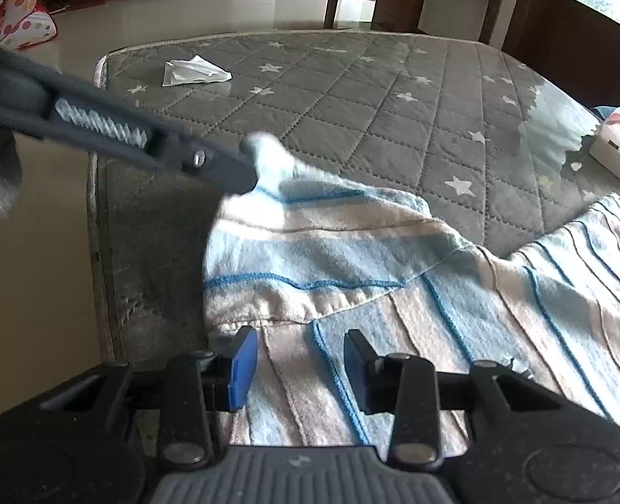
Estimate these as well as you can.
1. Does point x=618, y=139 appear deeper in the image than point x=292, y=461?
Yes
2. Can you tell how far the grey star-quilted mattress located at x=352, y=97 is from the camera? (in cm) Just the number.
36.0
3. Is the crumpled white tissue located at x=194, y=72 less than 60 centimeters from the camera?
Yes
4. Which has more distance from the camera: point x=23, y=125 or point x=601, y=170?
point x=601, y=170
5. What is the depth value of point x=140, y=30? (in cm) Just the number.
234.7
